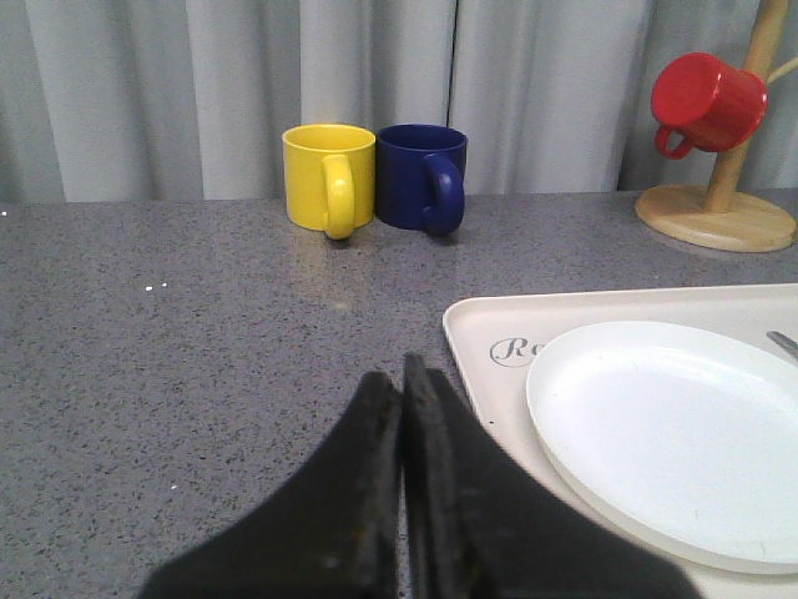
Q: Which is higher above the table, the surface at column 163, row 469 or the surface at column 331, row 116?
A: The surface at column 331, row 116
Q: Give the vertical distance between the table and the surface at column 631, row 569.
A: ~0.194m
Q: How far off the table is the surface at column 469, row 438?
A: ~0.183m
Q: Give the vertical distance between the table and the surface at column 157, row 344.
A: ~0.000m
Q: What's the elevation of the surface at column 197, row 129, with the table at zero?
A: ~0.069m
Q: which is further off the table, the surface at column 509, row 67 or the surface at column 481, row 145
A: The surface at column 509, row 67
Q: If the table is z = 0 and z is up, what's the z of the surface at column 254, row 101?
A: ~0.099m
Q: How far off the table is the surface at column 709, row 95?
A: ~0.140m
